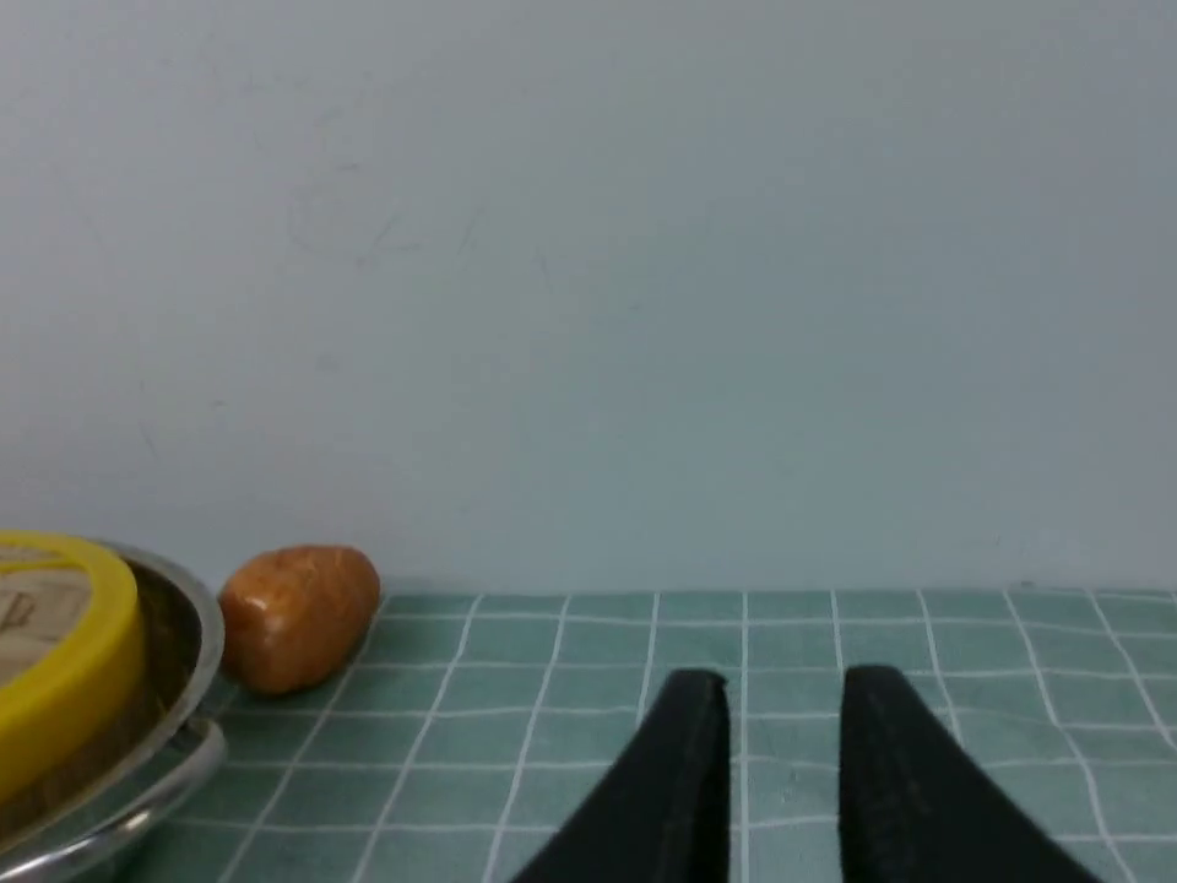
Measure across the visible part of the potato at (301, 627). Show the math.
Actual size ≈ 6.6 cm
Edge pixels: (297, 546), (305, 688)
Size in pixels = √((305 - 297)² + (688 - 546)²) = 142 px
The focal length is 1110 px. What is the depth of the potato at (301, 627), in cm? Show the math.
Distance from the camera = focal length × actual size / size in pixels = 1110 × 6.6 / 142 = 51.6 cm
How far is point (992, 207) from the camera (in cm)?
51.8
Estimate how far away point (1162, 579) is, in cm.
60.5
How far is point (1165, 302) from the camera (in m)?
0.538
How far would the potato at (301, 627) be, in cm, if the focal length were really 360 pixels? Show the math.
Distance from the camera = focal length × actual size / size in pixels = 360 × 6.6 / 142 = 16.7 cm
